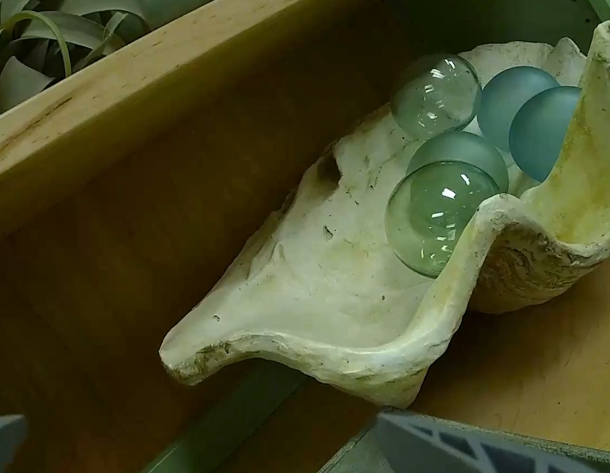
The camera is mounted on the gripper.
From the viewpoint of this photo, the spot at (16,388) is 19.3 in away.
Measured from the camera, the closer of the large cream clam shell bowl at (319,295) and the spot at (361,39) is the large cream clam shell bowl at (319,295).
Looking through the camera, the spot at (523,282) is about 15.5 in away.
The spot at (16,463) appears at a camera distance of 18.7 in.
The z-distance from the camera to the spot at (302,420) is 22.0 in.
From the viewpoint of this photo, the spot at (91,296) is 21.6 in away.
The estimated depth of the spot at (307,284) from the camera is 20.7 in.
